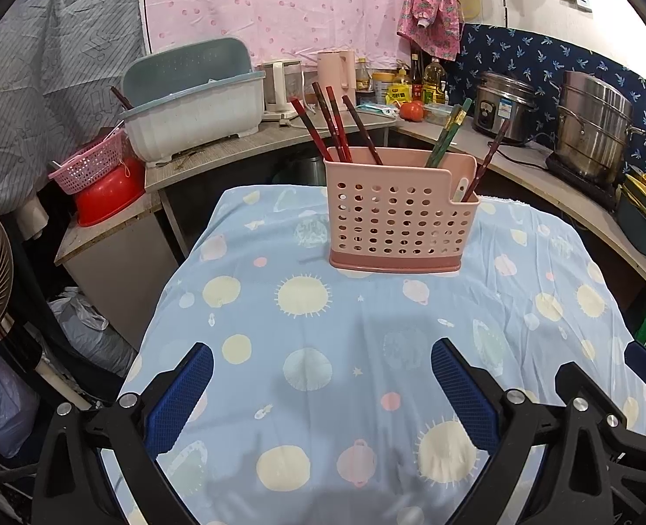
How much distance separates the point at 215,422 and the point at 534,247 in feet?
1.676

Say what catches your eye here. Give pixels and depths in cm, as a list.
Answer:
- white dish tub [192, 106]: 52.6 cm
- blue patterned cloth [320, 329]: 28.7 cm
- pink perforated utensil holder [400, 214]: 29.3 cm

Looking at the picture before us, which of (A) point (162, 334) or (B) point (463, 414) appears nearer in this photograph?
(B) point (463, 414)

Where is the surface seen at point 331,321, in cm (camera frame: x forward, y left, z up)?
(29.5, -0.9, -6.5)

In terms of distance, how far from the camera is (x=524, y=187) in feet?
1.784

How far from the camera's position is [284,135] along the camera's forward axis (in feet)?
2.165

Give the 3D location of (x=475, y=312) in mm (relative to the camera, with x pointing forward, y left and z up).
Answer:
(286, -185, -60)

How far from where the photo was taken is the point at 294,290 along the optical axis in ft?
1.087

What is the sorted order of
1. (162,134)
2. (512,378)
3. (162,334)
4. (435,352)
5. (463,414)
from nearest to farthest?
1. (463,414)
2. (435,352)
3. (512,378)
4. (162,334)
5. (162,134)

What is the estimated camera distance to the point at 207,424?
20.4 cm

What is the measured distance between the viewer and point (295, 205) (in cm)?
46.6

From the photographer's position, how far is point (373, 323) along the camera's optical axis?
290 millimetres

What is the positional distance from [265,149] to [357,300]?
47.3cm

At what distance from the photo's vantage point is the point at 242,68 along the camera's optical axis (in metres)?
0.651

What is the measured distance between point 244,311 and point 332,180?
0.182m

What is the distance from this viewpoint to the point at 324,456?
0.187 meters

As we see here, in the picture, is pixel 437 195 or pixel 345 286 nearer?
pixel 437 195

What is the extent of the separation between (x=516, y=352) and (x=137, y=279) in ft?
2.809
